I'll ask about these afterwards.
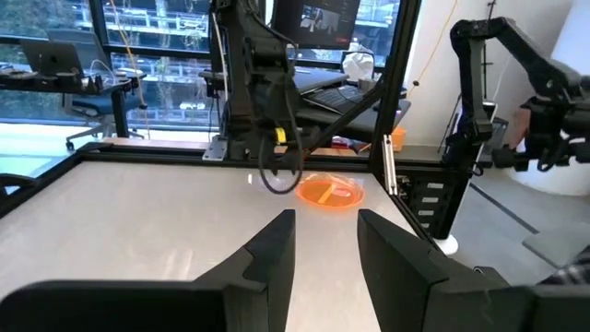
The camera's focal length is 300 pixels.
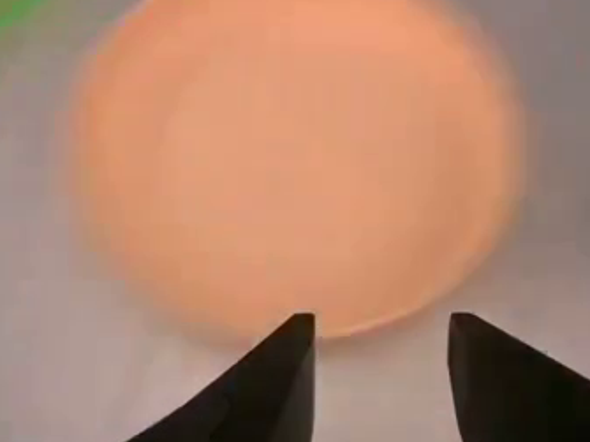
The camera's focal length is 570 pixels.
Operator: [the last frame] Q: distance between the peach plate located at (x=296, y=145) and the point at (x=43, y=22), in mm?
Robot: 141
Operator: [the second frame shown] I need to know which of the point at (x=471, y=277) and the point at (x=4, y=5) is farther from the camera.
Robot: point at (x=4, y=5)
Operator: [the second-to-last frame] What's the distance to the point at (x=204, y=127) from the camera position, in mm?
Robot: 3308
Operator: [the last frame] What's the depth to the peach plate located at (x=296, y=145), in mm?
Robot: 257
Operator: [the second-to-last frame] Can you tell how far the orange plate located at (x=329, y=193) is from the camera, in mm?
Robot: 661
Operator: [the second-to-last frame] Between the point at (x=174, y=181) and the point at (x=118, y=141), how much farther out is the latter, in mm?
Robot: 138
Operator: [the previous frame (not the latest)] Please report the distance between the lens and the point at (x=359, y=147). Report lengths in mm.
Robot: 967
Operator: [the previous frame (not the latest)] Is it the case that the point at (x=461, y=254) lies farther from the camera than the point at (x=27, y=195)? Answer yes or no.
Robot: yes
